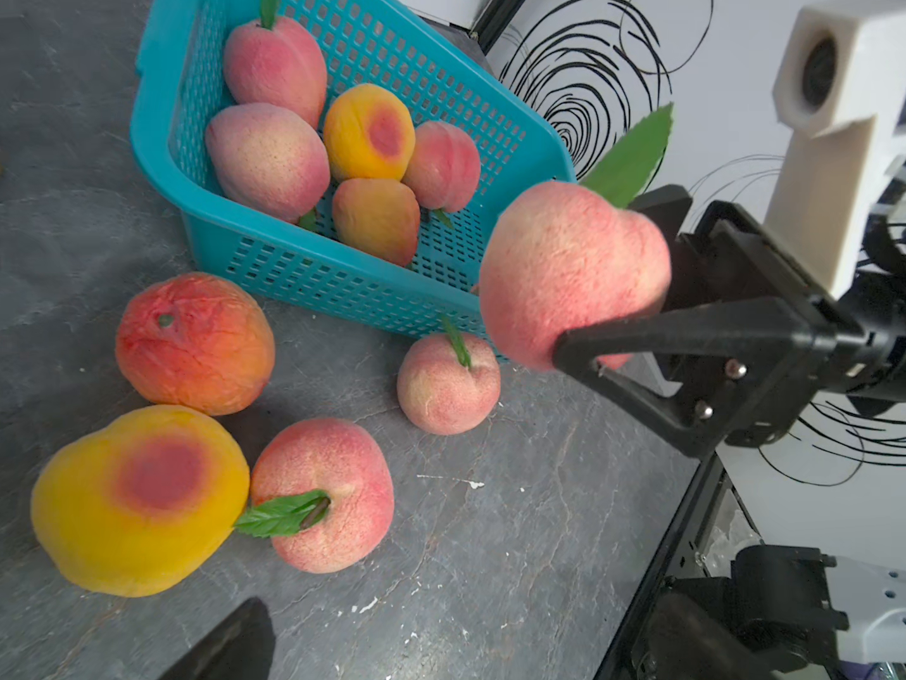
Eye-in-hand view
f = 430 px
### What is the depth gap between the gripper fingertips and the basket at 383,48, along the approach direction only?
1) 727 millimetres
2) 382 millimetres
2

### The peach at 193,336 left of the gripper?
1) No
2) Yes
2

### Say the move that gets the fingers lined up with the basket.
1) 67 millimetres left and 157 millimetres up
2) 67 millimetres left and 157 millimetres down
3) 67 millimetres right and 157 millimetres up
4) 67 millimetres right and 157 millimetres down
1

